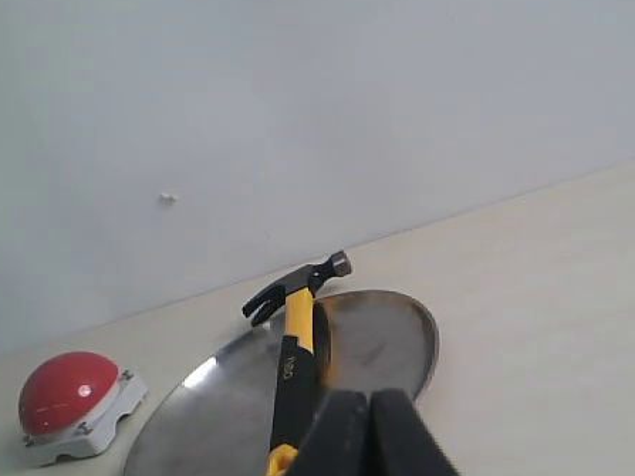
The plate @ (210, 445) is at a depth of 0.541 m.
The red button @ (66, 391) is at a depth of 0.597 m.
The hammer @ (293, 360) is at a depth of 0.513 m.
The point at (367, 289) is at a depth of 0.654 m.
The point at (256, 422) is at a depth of 0.538 m.
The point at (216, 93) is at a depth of 0.695 m.
